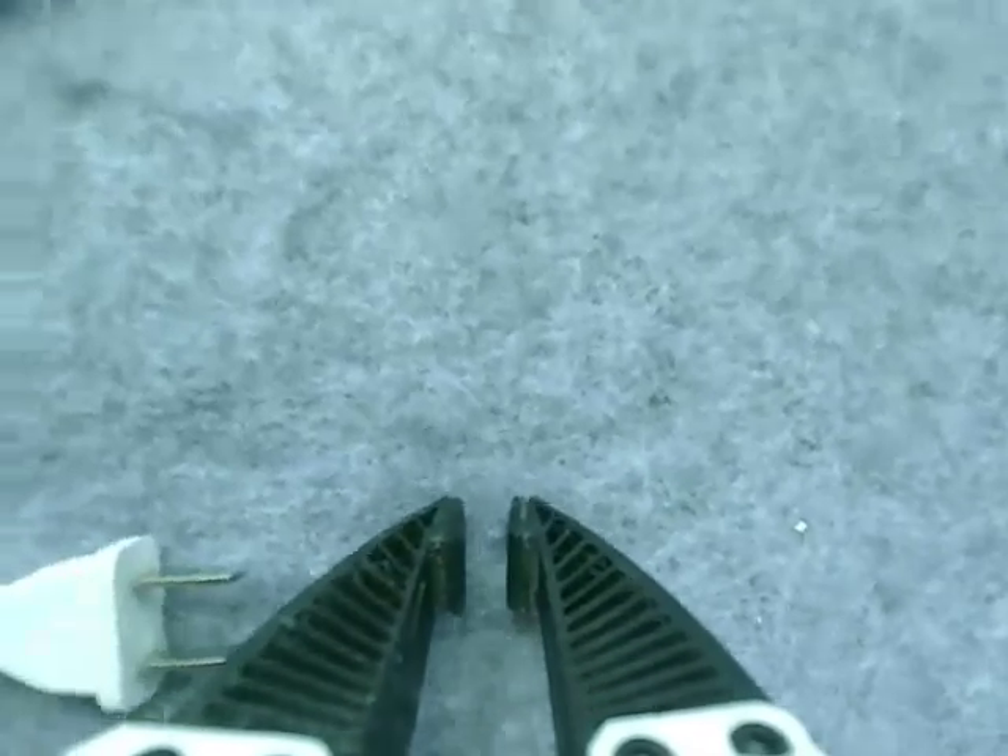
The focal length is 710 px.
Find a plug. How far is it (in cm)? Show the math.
Position in the image: (70, 638)
Endpoints: (118, 541), (118, 711)
Size in pixels = 711 - 541 = 170 px
Physical size ≈ 2.5 cm
Distance = focal length * physical size / size in pixels = 710 * 2.5 / 170 = 10.4 cm
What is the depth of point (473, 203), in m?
0.119
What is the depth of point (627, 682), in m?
0.083
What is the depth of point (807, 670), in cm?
12.3
